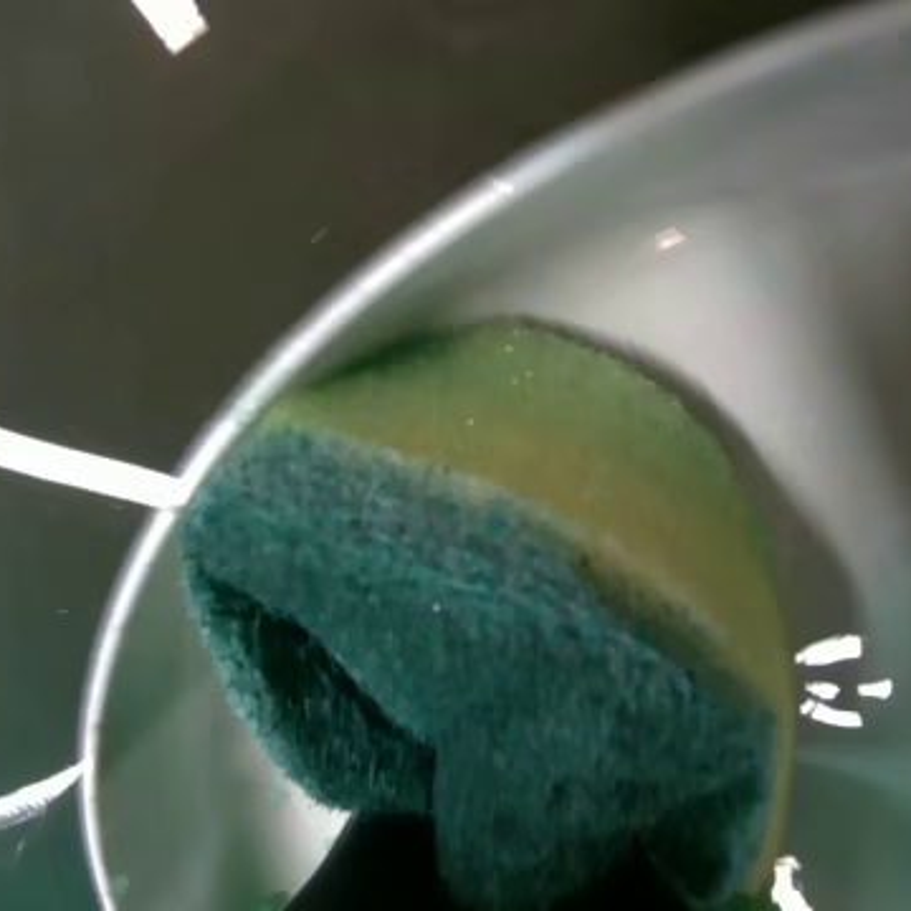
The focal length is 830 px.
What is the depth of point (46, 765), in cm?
10.8
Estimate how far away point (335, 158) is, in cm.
7.0
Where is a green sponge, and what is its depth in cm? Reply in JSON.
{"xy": [479, 568], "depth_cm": 6.5}
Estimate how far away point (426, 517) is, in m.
0.07
